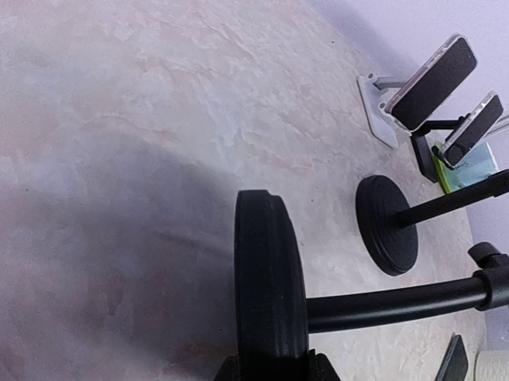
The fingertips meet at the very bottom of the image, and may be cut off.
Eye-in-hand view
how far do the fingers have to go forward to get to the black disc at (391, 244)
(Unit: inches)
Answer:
7.6 in
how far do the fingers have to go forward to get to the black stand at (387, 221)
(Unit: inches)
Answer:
8.3 in
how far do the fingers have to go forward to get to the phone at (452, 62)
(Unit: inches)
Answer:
12.2 in
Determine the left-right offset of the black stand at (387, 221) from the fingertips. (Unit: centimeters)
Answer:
12.0 cm to the right
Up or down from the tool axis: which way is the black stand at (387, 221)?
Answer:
down
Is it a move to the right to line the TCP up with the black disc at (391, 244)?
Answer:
yes
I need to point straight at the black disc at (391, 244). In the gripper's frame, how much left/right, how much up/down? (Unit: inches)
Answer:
4.8 in to the right / 2.9 in down
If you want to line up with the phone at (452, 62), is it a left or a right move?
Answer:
right
